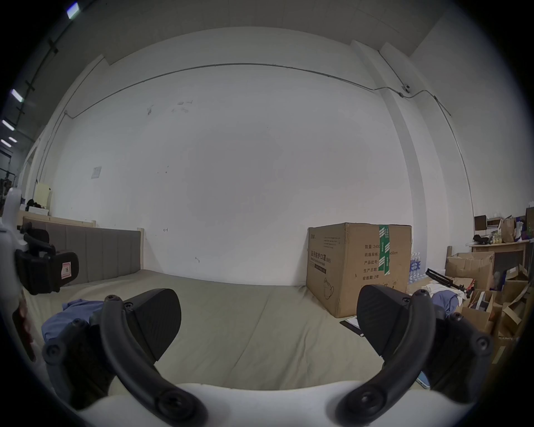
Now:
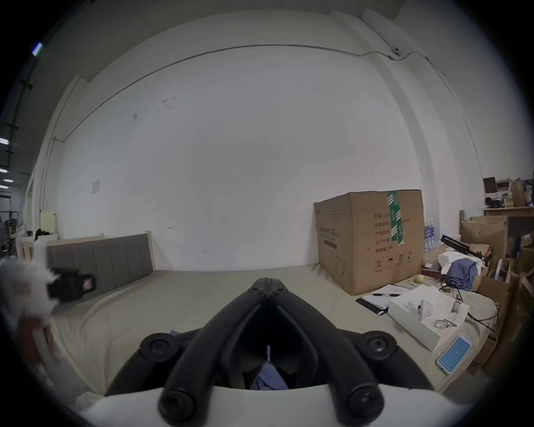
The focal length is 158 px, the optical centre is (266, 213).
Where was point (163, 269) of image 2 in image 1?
[150, 269]
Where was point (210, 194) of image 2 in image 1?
[210, 204]
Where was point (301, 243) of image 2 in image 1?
[290, 264]
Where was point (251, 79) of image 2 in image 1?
[266, 99]
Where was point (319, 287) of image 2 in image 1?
[305, 307]
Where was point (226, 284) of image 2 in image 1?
[214, 294]
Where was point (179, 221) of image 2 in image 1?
[175, 224]
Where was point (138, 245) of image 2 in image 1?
[130, 241]
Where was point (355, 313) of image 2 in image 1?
[338, 334]
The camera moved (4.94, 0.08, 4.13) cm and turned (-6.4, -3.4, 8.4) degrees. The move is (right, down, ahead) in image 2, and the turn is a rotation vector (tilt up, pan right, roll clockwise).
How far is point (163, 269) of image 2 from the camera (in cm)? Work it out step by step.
Same point in image 1: (150, 269)
Lens distortion: too large to triangulate
Depth ≈ 124.0 cm
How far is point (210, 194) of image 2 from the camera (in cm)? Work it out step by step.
Same point in image 1: (210, 204)
Lens distortion: small
With the camera's turn undone = (210, 204) rotated by (6.4, 3.4, -8.4) degrees = (218, 194)
Disparity in x = 218 - 210 = 8 px, too small to triangulate
Depth ≈ 125.7 cm
